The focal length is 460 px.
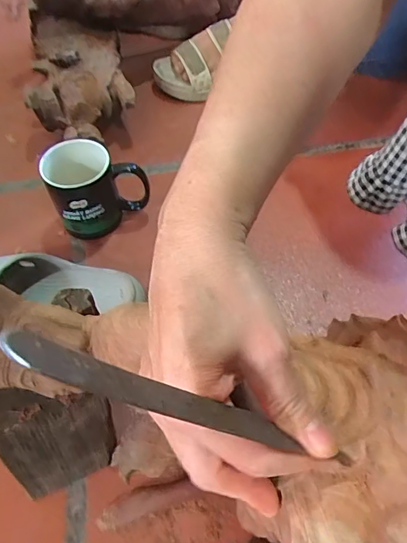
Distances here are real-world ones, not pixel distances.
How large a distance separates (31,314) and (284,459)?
196 millimetres

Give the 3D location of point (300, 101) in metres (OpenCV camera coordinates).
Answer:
(0.048, -0.084, 0.229)

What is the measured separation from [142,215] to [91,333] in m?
0.32

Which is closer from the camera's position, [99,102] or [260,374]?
[260,374]

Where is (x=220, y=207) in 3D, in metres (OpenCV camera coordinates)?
(0.008, -0.029, 0.208)

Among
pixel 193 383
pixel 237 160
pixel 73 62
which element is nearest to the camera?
pixel 193 383

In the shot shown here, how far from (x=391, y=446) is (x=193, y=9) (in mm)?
686

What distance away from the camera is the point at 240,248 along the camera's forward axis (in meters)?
0.21

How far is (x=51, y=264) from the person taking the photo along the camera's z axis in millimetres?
535

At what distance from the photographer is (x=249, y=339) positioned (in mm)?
198

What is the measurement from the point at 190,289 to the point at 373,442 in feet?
0.41

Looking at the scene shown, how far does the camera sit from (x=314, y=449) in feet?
0.67

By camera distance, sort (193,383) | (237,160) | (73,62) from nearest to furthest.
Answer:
(193,383) → (237,160) → (73,62)

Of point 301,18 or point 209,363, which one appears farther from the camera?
point 301,18

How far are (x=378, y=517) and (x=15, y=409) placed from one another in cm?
25.0

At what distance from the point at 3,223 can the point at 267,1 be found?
46.4 centimetres

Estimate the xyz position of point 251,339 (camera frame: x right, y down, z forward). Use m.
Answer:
(0.021, 0.029, 0.198)

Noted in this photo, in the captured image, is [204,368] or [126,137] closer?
[204,368]

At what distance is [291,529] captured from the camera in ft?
0.73

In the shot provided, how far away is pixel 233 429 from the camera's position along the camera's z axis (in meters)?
0.18

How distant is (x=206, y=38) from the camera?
27.34 inches

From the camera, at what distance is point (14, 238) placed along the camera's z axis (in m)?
0.58

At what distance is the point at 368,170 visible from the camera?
36.4 cm
